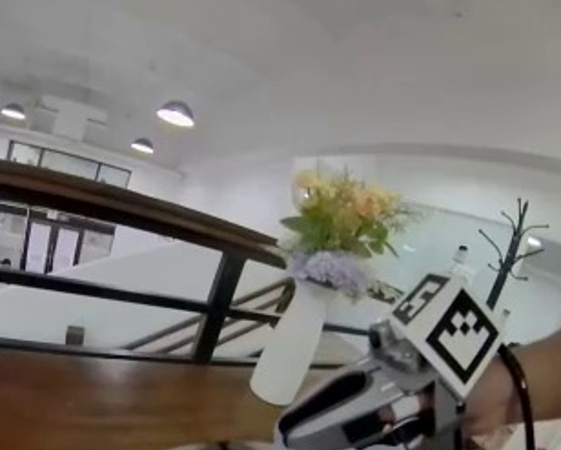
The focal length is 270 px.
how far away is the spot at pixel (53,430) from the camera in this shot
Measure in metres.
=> Approximately 0.18 m.
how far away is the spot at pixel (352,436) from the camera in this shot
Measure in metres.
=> Approximately 0.17 m.
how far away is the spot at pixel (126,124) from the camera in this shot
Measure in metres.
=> Approximately 5.57 m.
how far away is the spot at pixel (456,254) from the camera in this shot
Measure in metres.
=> Approximately 1.73 m.
